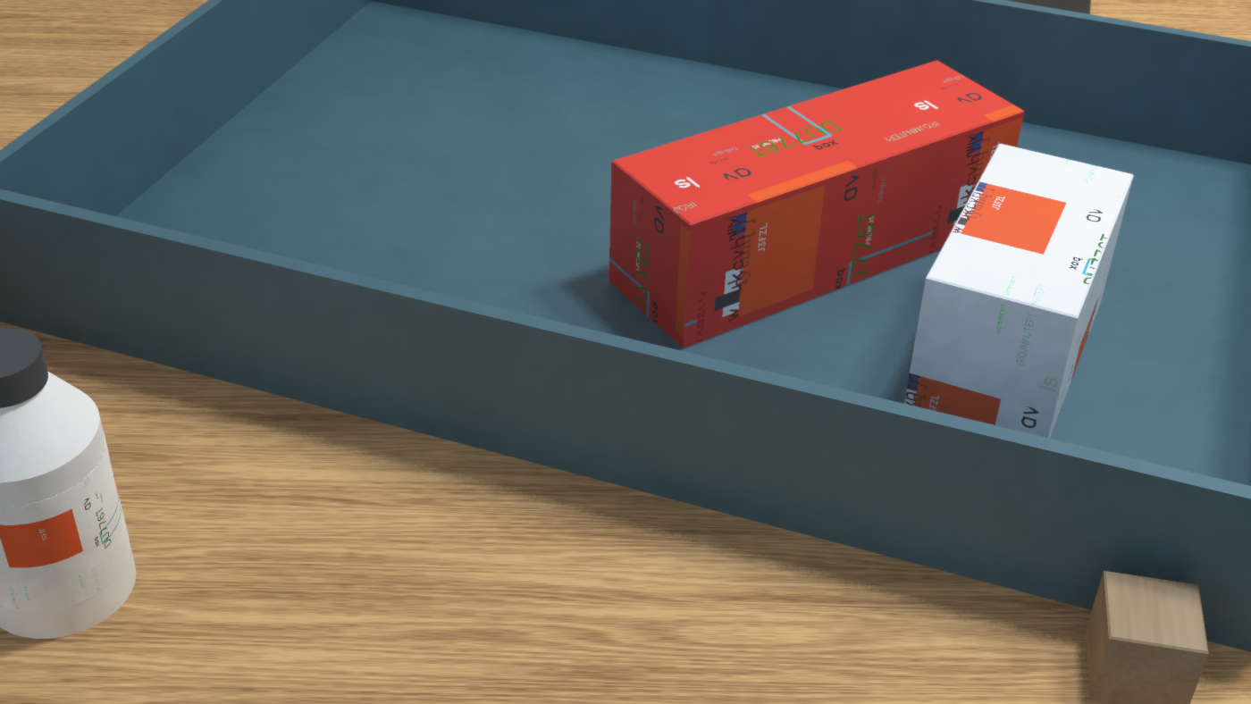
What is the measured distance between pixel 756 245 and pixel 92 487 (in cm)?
32.4

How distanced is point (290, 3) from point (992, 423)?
515 millimetres

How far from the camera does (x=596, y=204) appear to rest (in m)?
0.851

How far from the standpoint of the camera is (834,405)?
1.992ft

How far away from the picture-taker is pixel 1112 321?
2.542 feet

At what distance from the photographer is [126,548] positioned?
1.997 ft

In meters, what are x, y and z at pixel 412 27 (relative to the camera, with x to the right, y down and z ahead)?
(-0.141, -0.215, 1.020)

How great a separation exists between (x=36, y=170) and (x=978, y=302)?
457 millimetres

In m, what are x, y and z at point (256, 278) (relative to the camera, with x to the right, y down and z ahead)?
(-0.162, -0.032, 0.678)

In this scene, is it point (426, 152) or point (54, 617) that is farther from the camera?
point (426, 152)

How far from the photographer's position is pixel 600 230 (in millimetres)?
830

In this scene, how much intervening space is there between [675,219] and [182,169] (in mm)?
316

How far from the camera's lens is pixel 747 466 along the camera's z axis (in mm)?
641

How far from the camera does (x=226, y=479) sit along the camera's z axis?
671mm

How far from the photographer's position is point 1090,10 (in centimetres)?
107.4

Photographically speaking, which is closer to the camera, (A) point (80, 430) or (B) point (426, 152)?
(A) point (80, 430)

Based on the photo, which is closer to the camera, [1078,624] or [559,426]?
[1078,624]
